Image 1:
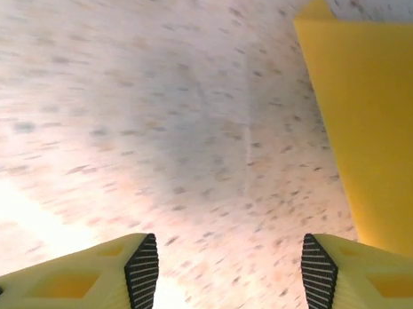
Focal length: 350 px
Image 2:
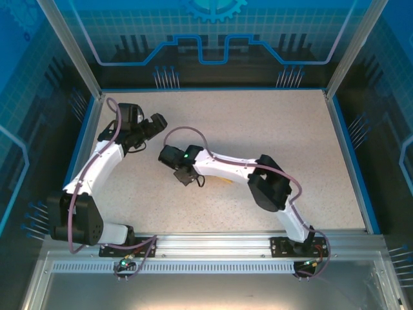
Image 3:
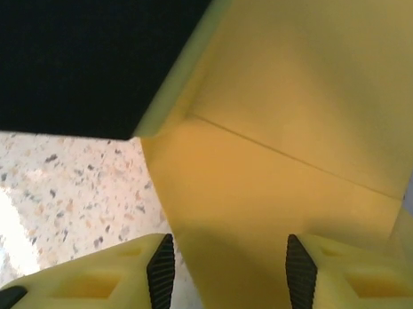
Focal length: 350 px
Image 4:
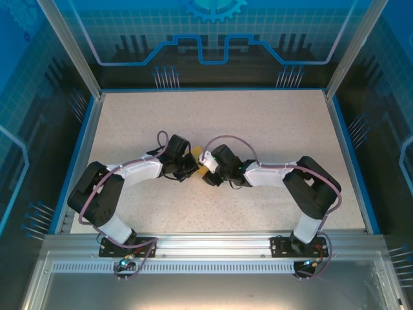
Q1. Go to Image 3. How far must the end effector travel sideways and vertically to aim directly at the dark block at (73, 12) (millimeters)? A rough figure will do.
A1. Move 20 mm left and 66 mm up.

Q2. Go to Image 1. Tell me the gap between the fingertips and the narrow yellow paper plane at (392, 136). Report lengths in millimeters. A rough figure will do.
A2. Around 105 mm, I'd say.

